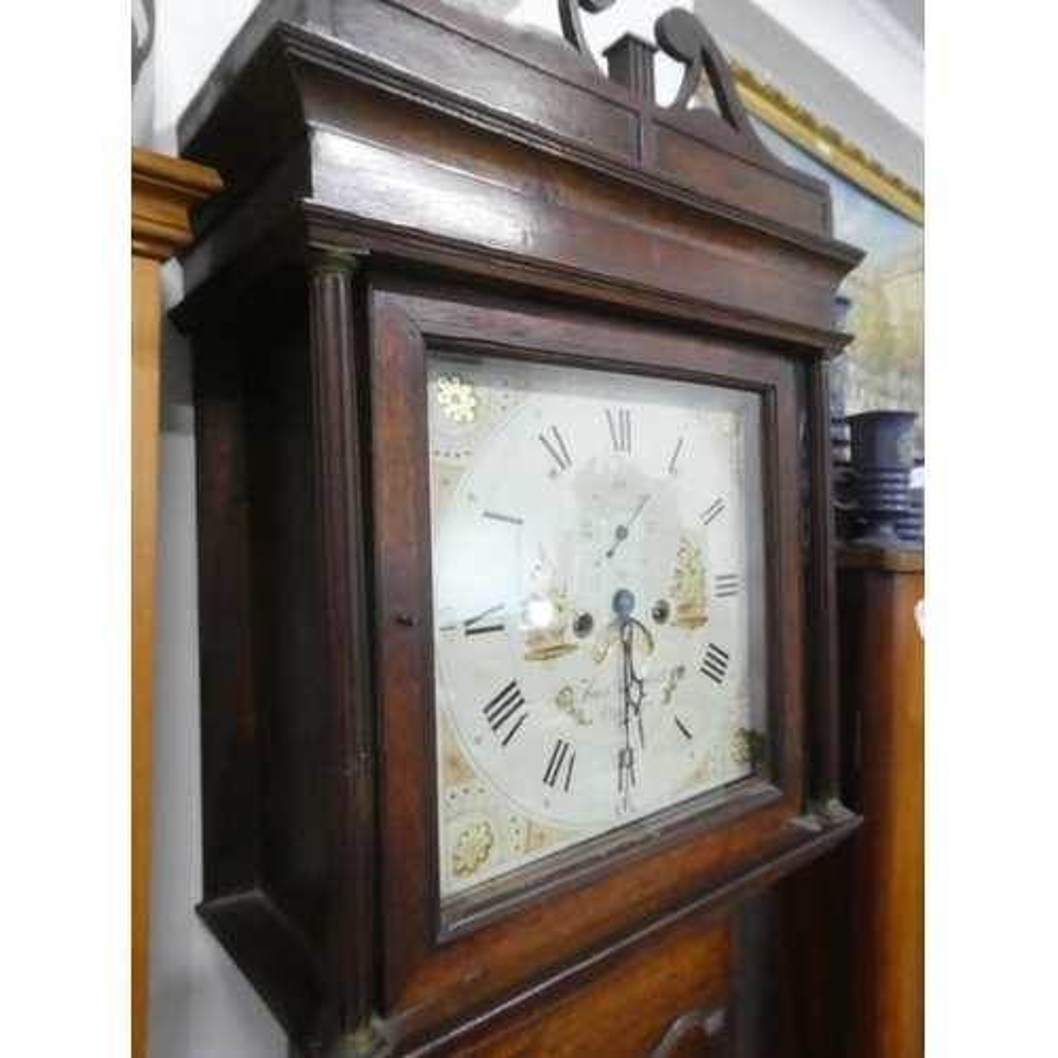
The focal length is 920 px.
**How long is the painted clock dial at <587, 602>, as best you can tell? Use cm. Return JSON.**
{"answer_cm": 31.0}

